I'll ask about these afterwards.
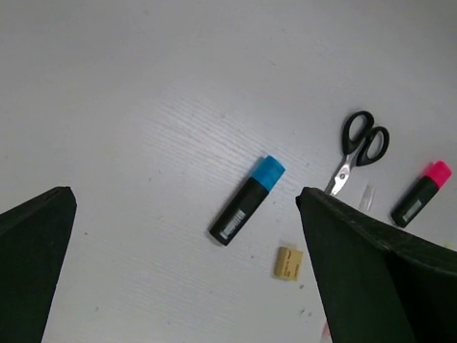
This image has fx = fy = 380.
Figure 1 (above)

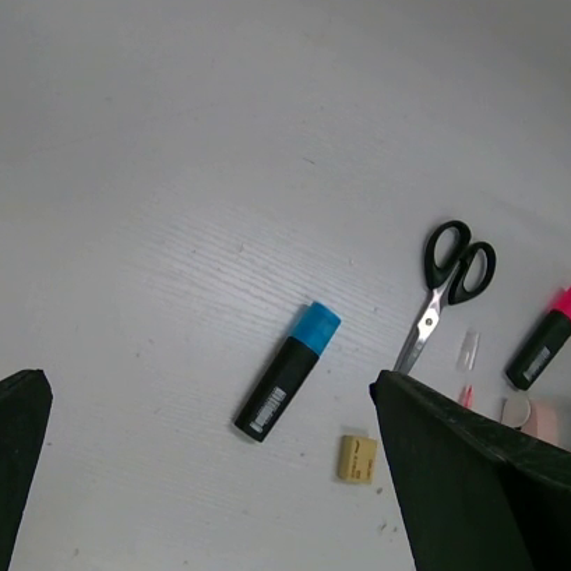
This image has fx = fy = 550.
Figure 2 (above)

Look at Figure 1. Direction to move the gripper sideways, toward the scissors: right.
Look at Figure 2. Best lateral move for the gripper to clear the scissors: left.
